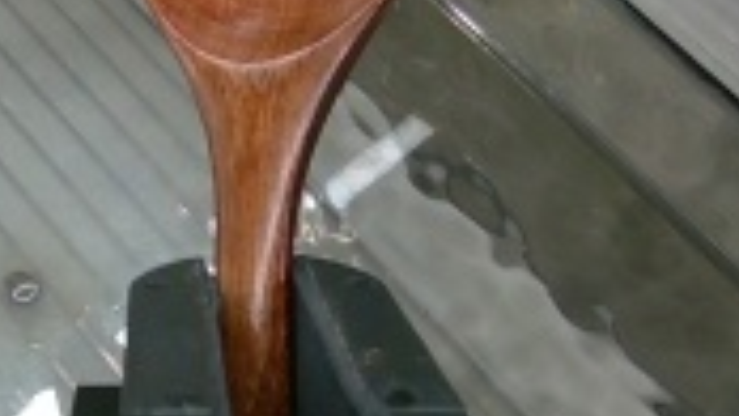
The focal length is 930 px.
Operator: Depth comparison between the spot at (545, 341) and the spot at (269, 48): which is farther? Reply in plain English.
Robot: Probably the spot at (545, 341).
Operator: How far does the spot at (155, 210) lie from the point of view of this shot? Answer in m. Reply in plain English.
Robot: Roughly 0.218 m.
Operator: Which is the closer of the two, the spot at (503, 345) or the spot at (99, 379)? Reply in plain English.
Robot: The spot at (99, 379) is closest.
